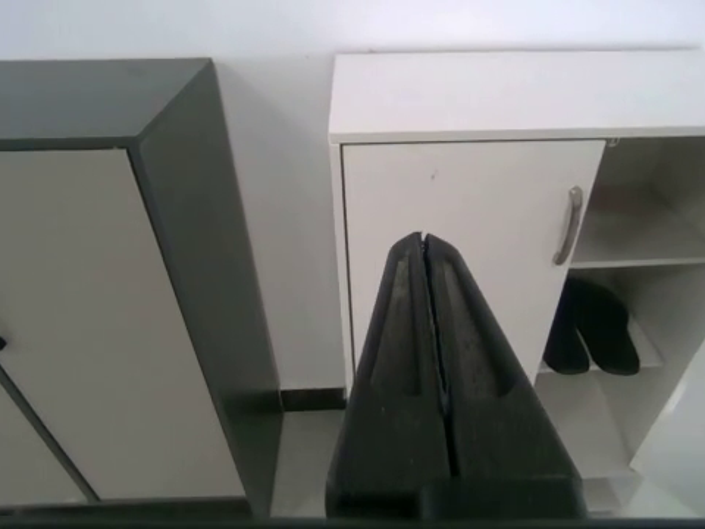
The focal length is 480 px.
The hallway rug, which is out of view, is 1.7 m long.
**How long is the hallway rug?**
The hallway rug is 1.7 m long.

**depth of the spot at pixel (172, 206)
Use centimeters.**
58 cm.

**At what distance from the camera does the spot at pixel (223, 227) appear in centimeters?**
78 cm.

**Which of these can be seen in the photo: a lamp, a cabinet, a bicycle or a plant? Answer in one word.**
Cabinet

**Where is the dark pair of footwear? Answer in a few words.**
On a shelf in the white cabinet

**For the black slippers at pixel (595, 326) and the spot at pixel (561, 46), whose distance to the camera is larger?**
The black slippers at pixel (595, 326).

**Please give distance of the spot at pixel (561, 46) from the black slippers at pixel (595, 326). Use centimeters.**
47 cm.

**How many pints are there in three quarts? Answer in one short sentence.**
There are six pints in three quarts.

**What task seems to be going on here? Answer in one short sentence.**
The gripper seems to be about to open or close a door on the white unit.

